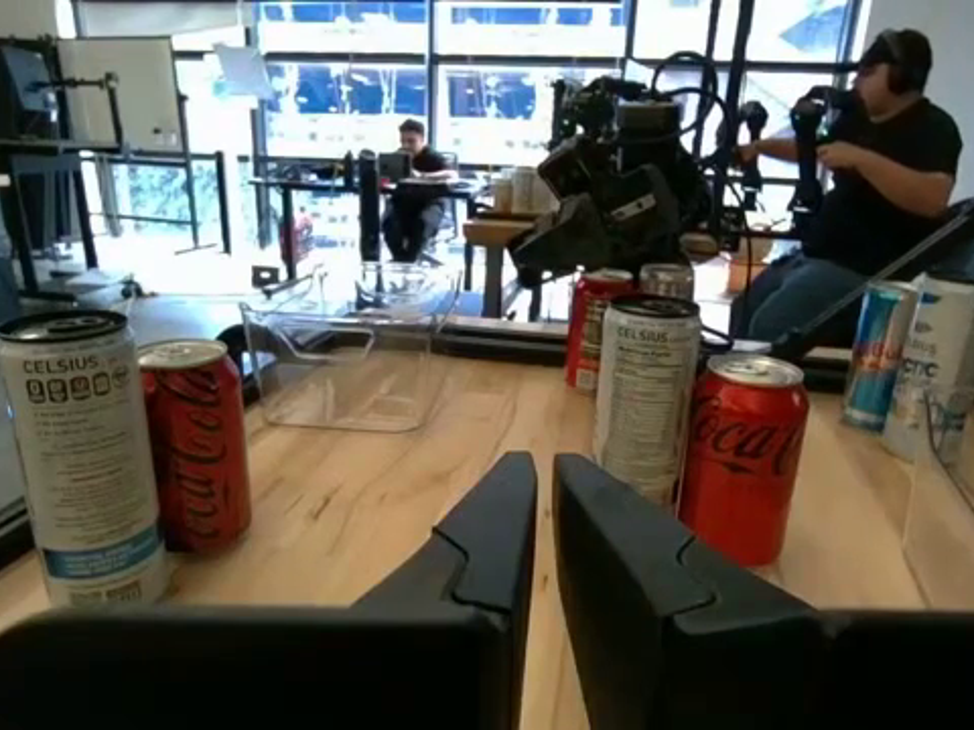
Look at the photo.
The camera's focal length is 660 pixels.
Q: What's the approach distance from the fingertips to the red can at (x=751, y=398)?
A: Approx. 24.3 centimeters.
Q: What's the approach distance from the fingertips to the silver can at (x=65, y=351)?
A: Approx. 17.8 centimeters.
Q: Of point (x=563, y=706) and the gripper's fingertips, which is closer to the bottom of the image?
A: Point (x=563, y=706).
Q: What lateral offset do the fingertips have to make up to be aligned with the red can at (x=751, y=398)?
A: 13.7 centimeters right.
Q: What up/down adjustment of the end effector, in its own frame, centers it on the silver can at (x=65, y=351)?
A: 3.5 centimeters down.
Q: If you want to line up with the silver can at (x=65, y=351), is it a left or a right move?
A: Left.
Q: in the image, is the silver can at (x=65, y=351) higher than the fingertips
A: Yes.
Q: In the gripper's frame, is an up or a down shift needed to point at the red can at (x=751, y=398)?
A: Down.
